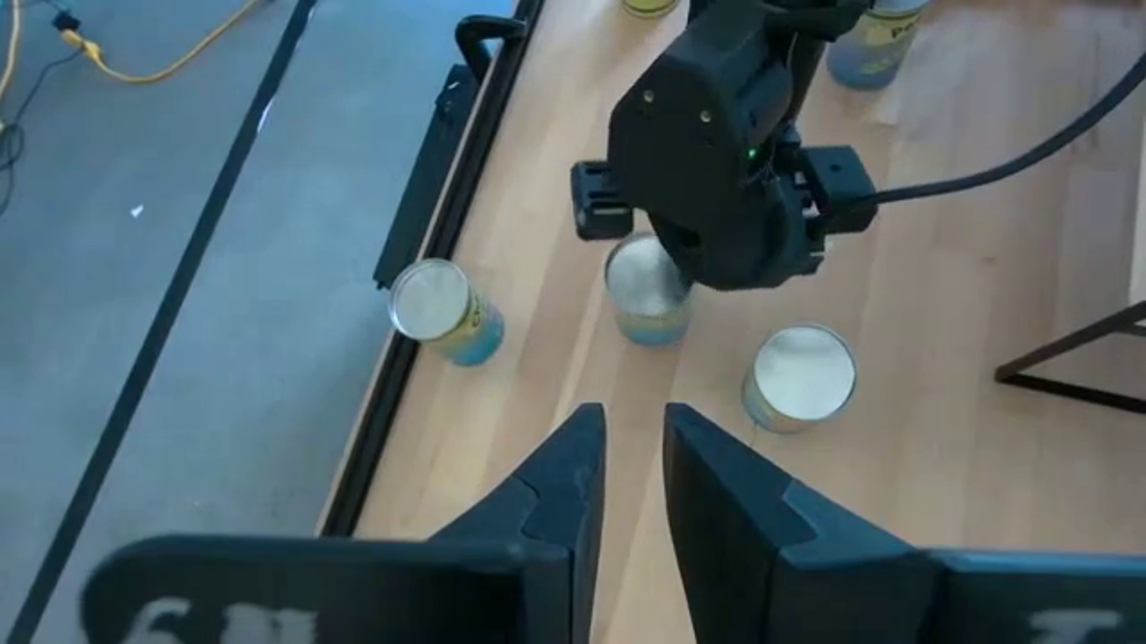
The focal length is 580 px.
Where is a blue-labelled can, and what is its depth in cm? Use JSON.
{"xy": [443, 315], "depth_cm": 45.5}
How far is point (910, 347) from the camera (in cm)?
47.9
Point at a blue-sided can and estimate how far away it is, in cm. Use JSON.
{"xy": [869, 50], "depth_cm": 50.6}
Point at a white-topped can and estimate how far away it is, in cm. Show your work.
Location: (801, 372)
Opposite edges: (778, 334), (816, 422)
Size in pixels = √((816 − 778)² + (422 − 334)²) = 96 px
True size ≈ 6.5 cm
Distance = focal length × true size / size in pixels = 580 × 6.5 / 96 = 39.3 cm
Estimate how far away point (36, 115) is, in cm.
194.7
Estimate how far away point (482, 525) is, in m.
0.06
